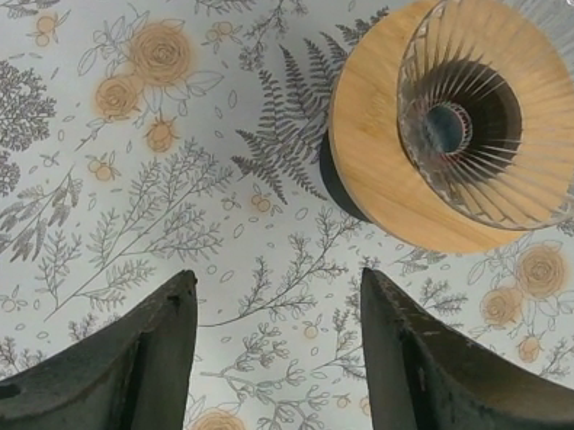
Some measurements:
Input: Along the approach axis, how far is the filter ahead of the jaws?
[a] 9.5 centimeters
[b] 13.4 centimeters
[c] 18.9 centimeters
Output: [b]
Input: What lateral offset do the fingertips have to make up to be aligned with the filter?
[a] right by 11.1 centimeters
[b] left by 11.1 centimeters
Output: [a]
